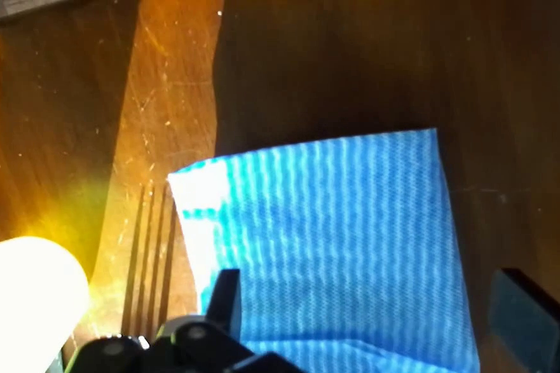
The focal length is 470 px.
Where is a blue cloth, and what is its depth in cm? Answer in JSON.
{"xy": [341, 241], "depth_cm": 23.8}
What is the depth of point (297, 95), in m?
0.229
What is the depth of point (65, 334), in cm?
24.6
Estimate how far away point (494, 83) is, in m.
0.222
